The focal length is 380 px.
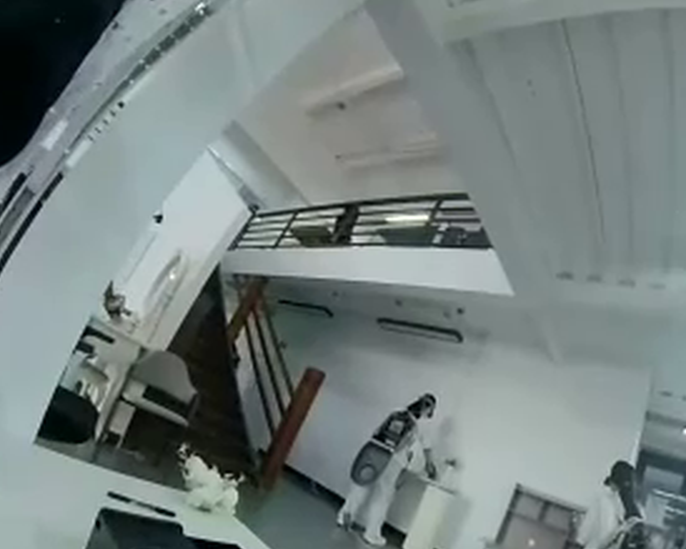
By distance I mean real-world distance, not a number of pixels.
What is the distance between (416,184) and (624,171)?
438.4 centimetres

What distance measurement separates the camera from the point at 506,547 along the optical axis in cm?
256.4

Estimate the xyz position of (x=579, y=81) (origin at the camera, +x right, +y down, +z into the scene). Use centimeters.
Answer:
(102.3, -96.6, 152.6)

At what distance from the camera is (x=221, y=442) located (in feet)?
11.501

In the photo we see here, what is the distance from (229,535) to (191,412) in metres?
1.933

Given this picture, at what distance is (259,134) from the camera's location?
6.560 m

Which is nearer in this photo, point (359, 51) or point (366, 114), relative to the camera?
point (359, 51)

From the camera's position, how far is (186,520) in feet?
2.305

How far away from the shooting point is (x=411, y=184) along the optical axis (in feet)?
19.889

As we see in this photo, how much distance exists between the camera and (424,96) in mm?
1824

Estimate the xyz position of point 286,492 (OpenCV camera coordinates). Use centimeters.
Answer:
(-70.2, 228.0, 366.9)

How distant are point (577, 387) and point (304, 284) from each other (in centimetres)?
358.1

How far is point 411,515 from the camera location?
3153mm

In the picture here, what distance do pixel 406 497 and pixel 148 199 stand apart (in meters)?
3.537

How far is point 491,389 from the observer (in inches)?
142.37

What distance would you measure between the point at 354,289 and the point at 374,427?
5.373ft

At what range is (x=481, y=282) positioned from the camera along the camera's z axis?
3.105m

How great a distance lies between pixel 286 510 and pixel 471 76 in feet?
11.996

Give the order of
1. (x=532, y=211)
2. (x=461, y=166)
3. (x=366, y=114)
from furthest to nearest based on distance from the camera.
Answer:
1. (x=366, y=114)
2. (x=532, y=211)
3. (x=461, y=166)

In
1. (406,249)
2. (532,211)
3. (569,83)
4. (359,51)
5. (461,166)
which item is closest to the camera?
(569,83)

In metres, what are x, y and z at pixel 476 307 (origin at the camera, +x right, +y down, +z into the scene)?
(1.357, 0.301, 3.710)

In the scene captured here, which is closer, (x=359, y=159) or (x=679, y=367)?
(x=679, y=367)
